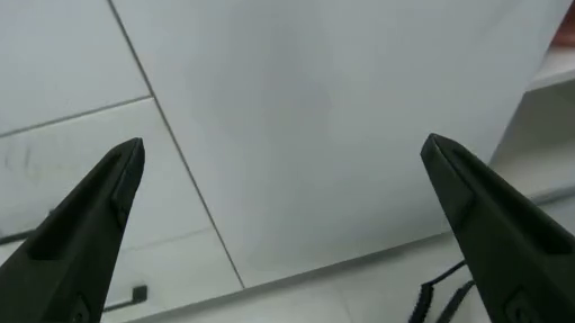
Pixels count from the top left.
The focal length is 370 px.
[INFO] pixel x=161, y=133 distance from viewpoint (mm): 334
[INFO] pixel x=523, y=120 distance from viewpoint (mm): 787
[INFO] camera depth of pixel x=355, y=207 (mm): 522
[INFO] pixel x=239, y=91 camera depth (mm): 327
